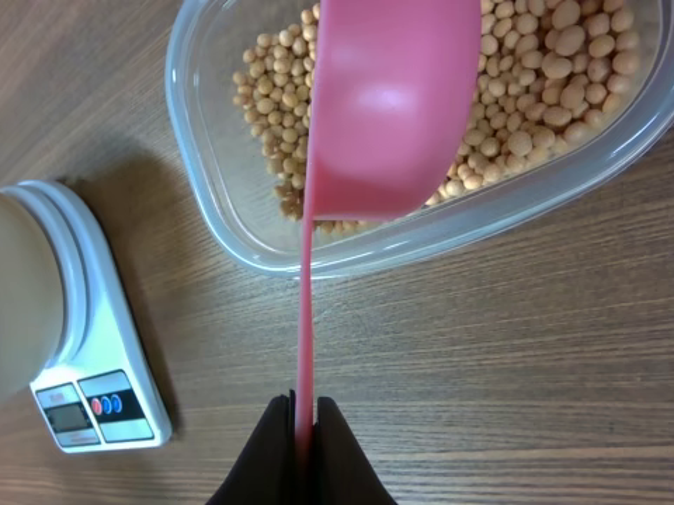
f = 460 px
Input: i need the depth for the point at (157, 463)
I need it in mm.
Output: 337
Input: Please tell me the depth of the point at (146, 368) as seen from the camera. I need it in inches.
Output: 12.4
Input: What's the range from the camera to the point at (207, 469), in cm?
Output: 31.0
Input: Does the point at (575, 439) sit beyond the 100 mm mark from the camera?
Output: yes
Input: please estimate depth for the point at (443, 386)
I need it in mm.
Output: 218
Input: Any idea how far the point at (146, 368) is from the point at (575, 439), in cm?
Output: 26.2
